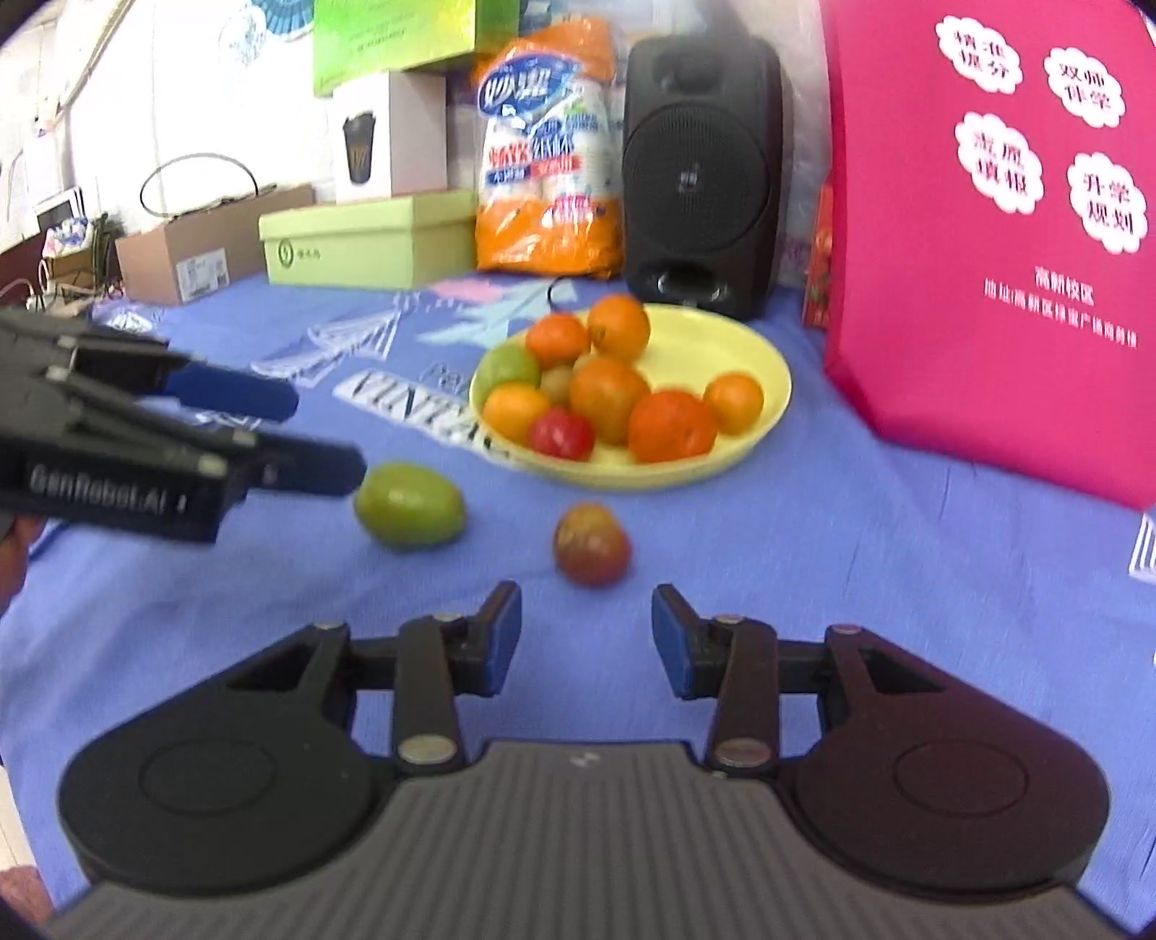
Does a tool sliding straight from the small orange near (672, 426) to the green fruit near (403, 504) move toward the image's left edge?
Answer: yes
To keep a tool well away from the small orange near (672, 426), on which side of the green fruit near (403, 504) should it wait, left or right in the image?
Answer: left
For the green box near (403, 243) to come early in a sideways sweep across the picture, which side should the sweep start on, right or left?
Answer: left
When sorting by increasing size, is it an error if the green box near (403, 243) comes later than the small orange near (672, 426)?
Answer: no
